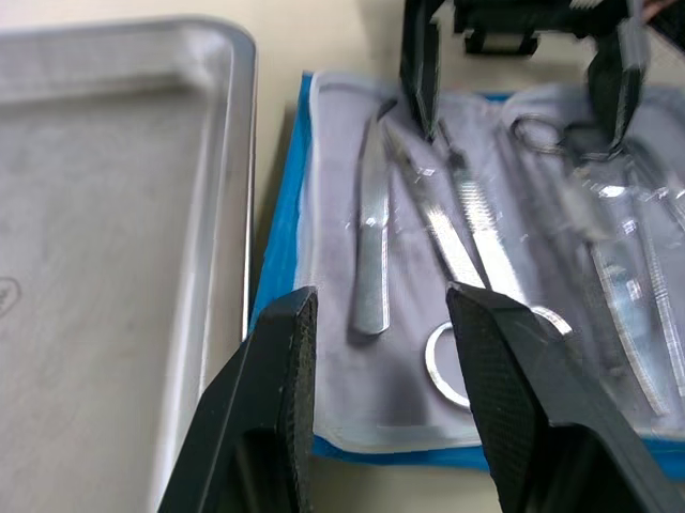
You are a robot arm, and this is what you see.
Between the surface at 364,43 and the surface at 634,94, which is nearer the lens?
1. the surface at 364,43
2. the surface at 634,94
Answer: 2
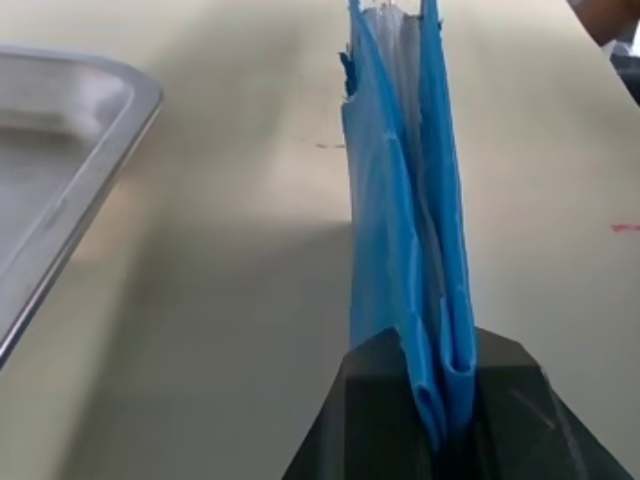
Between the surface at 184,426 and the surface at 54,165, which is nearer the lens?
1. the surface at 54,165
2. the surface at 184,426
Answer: 2
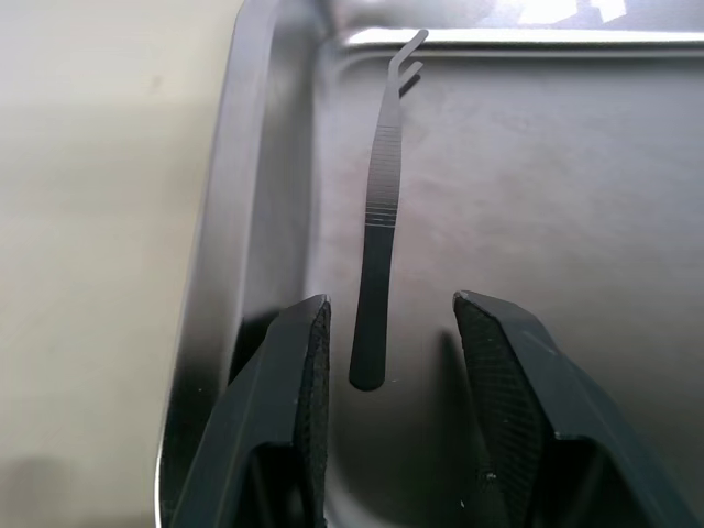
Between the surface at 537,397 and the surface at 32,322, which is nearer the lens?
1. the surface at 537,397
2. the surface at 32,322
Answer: 1
